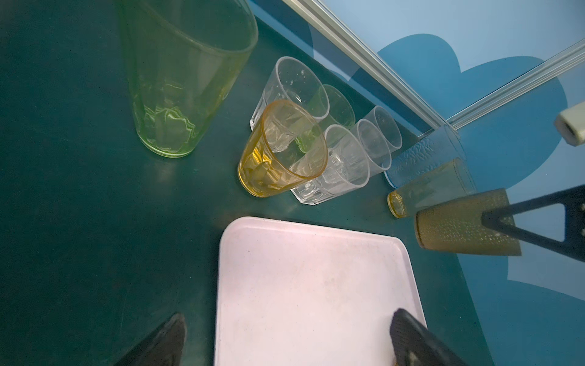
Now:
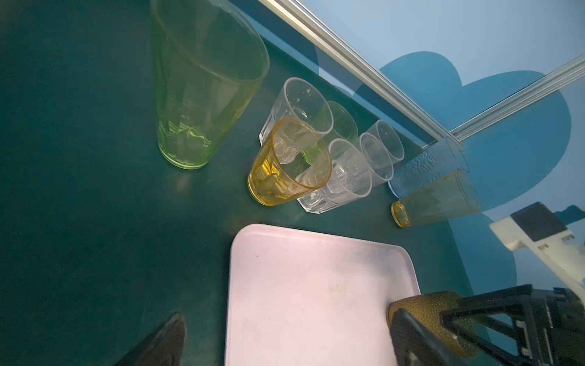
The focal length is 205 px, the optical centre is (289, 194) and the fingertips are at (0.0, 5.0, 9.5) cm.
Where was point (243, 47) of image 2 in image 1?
[228, 14]
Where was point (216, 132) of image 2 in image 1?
[199, 115]
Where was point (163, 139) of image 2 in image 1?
[139, 122]
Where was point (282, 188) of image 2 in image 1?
[274, 177]
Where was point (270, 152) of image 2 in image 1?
[260, 139]
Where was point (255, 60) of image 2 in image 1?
[242, 29]
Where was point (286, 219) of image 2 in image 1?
[280, 211]
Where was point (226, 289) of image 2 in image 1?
[215, 287]
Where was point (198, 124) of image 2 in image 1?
[178, 104]
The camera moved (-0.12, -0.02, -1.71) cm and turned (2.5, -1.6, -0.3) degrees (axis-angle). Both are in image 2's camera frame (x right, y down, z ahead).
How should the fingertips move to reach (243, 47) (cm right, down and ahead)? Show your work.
In image 1: (228, 14)
Lens distortion: small
Without the rotation = (228, 14) rotated by (-2.5, 1.6, 0.3) degrees = (237, 30)
Disparity in y = 30 − 47 = -17 px
Pixels from centre = 30 − 194 = -164 px
Depth = (focal length × move down − pixels from centre × move ahead) ÷ disparity = (205 × (-0.02) − (-164) × (-1.71)) ÷ (-17) = (-4.1 − 280.44) ÷ (-17) = -284.54 ÷ (-17) = 16.7 cm
Right of the camera ≈ -3.7 cm
Down from the camera ≈ -11.3 cm
Offset = (right, down, depth) − fingertips = (-3.7, -11.3, 16.7) − (0.0, 5.0, 9.5) = (-3.7, -16.3, 7.2) cm
Between the fingers? no
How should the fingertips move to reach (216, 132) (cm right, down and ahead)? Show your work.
In image 1: (199, 115)
Lens distortion: small
Without the rotation = (199, 115) rotated by (-2.5, 1.6, 0.3) degrees = (207, 126)
Disparity in x = 207 − 216 = -9 px, too small to triangulate
Depth ≈ 19.0 cm
Right of the camera ≈ -6.8 cm
Down from the camera ≈ -5.4 cm
Offset = (right, down, depth) − fingertips = (-6.8, -5.4, 19.0) − (0.0, 5.0, 9.5) = (-6.8, -10.4, 9.5) cm
Between the fingers? no
